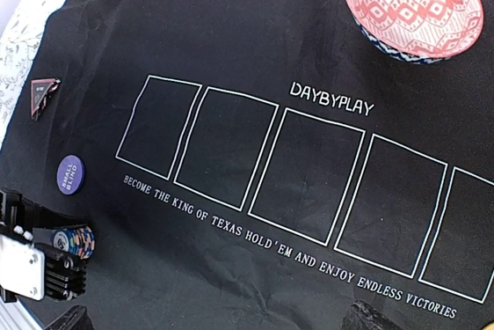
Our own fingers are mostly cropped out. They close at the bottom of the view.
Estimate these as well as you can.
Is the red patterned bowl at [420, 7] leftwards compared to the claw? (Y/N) N.
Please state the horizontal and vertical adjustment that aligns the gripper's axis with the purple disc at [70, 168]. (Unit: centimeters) left: 17.1; down: 5.0
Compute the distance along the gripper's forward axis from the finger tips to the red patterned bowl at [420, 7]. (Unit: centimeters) 18.1
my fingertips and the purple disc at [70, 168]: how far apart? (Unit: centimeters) 29.7
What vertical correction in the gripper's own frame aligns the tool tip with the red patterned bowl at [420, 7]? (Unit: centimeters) up: 13.7
